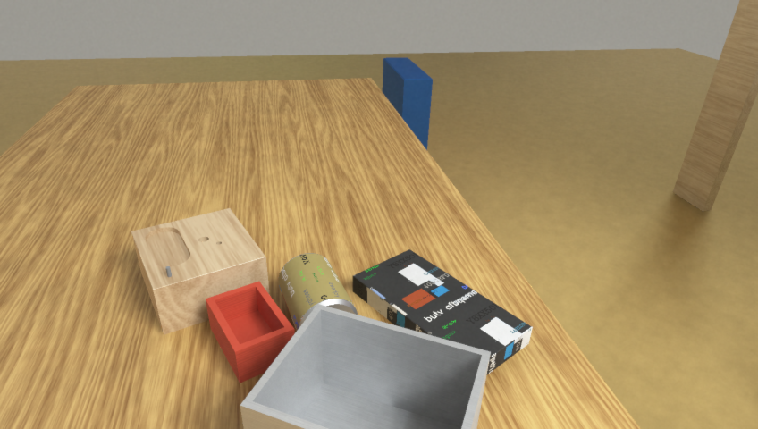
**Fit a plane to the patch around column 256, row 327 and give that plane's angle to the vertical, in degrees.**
90 degrees.

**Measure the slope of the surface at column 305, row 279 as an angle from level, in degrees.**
21 degrees.

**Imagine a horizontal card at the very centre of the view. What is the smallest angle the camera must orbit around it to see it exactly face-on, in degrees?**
61 degrees.

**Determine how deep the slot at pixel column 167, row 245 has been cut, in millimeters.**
7 mm.

